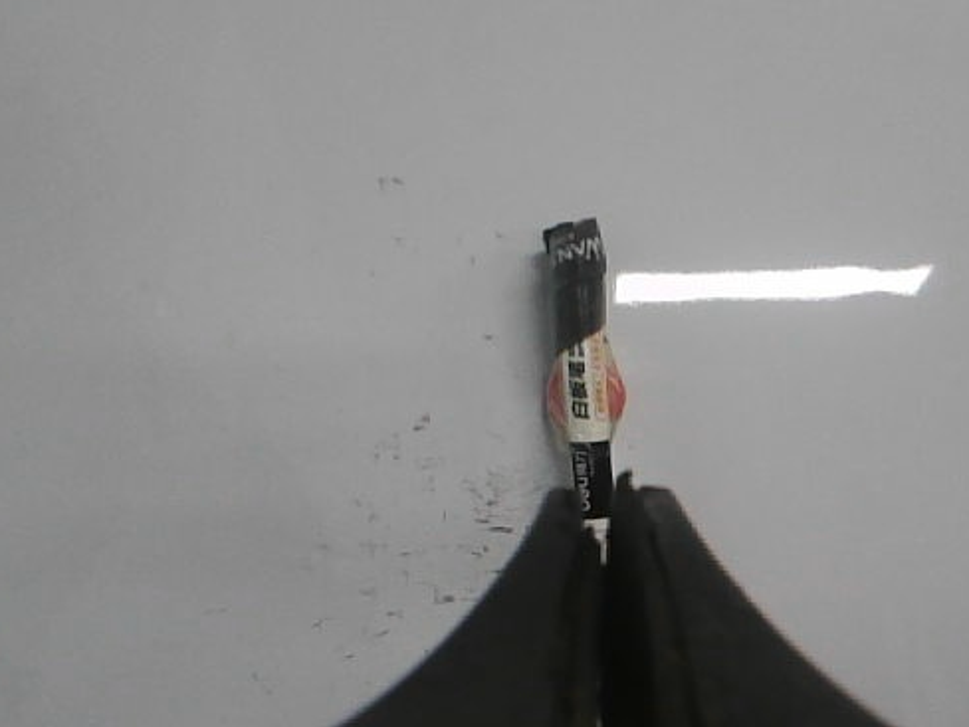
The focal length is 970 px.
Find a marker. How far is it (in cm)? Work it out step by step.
Pixel: (583, 389)
Opposite edges: (547, 380), (620, 378)
Size in pixels = √((620 - 547)² + (380 - 378)²) = 73 px
True size ≈ 2.7 cm
Depth = focal length × true size / size in pixels = 970 × 2.7 / 73 = 35.9 cm
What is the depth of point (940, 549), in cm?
38.0
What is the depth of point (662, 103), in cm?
36.9
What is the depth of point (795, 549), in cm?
37.7
